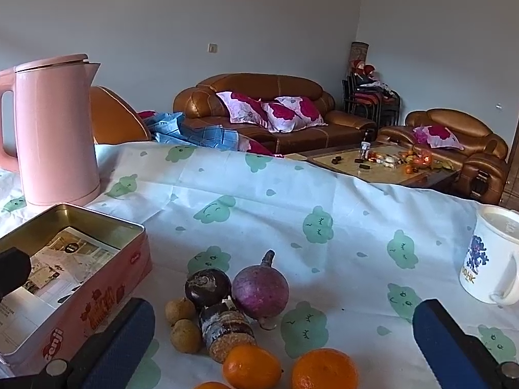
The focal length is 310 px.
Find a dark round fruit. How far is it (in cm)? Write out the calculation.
Pixel: (209, 286)
Endpoints: (185, 295), (229, 280)
Size in the image = sqrt((229 - 185)^2 + (295 - 280)^2) = 46 px
Actual size: about 4.2 cm
Depth = focal length * actual size / size in the image = 310 * 4.2 / 46 = 28.3 cm
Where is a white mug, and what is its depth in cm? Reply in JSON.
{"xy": [504, 238], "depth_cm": 27.7}
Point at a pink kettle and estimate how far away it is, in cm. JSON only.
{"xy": [55, 162], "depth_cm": 36.3}
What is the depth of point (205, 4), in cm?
243.3
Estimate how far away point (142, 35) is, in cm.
216.6
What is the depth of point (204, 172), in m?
0.481
